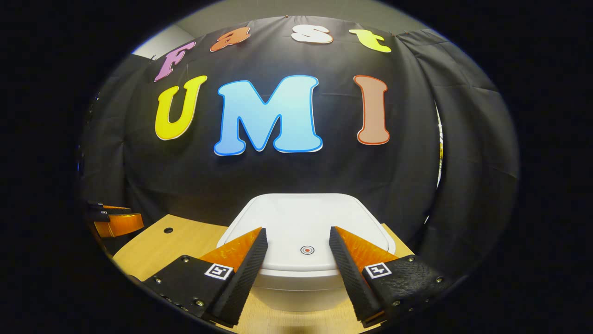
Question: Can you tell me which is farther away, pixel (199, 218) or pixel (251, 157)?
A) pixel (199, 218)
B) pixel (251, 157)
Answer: A)

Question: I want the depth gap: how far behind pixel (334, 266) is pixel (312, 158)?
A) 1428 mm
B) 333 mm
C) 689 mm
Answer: B)

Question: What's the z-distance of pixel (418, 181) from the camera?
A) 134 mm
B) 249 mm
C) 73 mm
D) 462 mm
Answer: D)

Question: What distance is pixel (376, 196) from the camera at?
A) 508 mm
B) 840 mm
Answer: A)

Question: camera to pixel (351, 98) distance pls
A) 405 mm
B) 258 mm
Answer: A)

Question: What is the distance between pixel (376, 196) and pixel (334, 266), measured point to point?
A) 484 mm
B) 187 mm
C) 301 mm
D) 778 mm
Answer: A)

